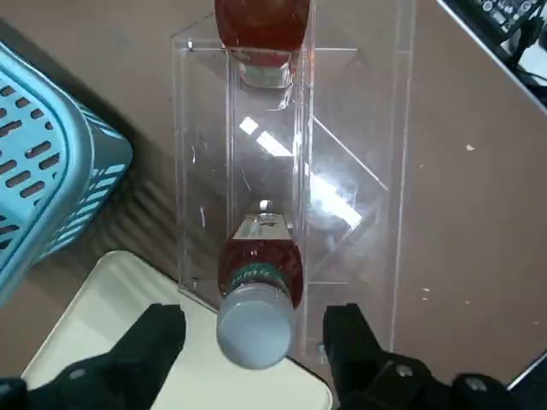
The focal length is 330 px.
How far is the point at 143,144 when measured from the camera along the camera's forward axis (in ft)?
1.40

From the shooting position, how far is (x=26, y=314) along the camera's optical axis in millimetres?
454

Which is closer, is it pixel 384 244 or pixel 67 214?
pixel 67 214

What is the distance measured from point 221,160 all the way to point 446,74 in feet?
1.00

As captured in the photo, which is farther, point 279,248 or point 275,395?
point 275,395

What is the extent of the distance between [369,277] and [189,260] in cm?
24.5

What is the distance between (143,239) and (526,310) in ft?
1.77

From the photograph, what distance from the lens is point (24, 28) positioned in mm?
405

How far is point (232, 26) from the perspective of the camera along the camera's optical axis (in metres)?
0.20

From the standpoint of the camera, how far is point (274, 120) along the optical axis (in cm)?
42.1

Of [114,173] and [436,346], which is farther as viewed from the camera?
[436,346]

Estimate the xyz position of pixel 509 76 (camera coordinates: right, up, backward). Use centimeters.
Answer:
(29.8, 16.9, -41.8)

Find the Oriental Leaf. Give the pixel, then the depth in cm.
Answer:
(265, 273), 19.7 cm

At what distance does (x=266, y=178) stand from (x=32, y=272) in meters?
0.34

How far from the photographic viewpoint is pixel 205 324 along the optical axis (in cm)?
45.5

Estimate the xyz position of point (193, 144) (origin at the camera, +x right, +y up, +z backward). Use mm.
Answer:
(-106, 82, -425)

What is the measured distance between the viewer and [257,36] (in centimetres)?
20.6

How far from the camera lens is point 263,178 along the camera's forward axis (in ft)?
1.41
